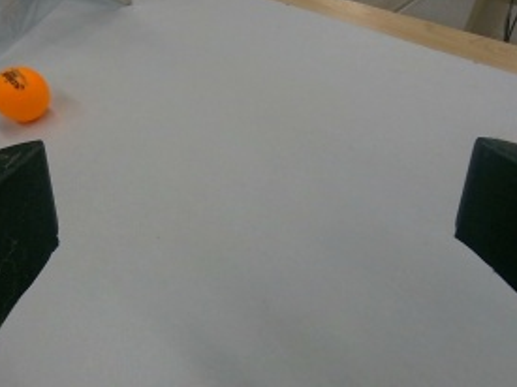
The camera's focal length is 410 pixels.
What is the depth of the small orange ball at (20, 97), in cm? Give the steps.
Physical span ≈ 3.9 cm
Edges: (20, 66), (20, 121)
Apparent span = 121 - 66 = 55 px
Depth = focal length · physical span / apparent span = 410 · 3.9 / 55 = 29.1 cm
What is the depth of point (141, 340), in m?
0.188
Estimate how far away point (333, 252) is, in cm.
22.1
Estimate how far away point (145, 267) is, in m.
0.215
